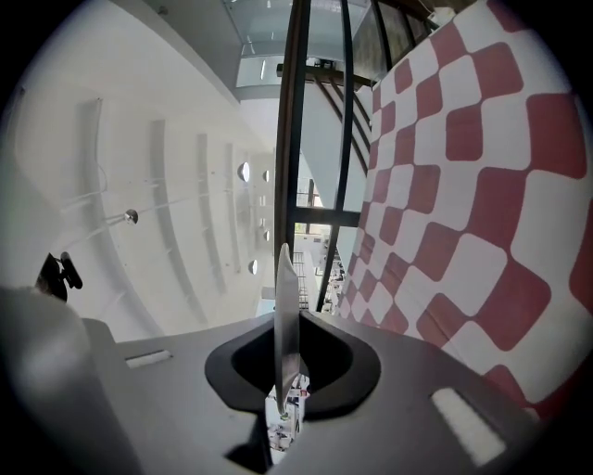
(1) What's the camera depth reading for the point at (396, 263)? Tell me briefly.
Solution: 25.6 cm or so.
(2) Identify the one closer to the camera: the point at (383, 207) or the point at (343, 178). Tell me briefly.
Solution: It looks like the point at (383, 207) is nearer.
(3) Tell me the distance from the viewpoint to the point at (369, 269). Tell me briefly.
Solution: About 36.1 cm from the camera.
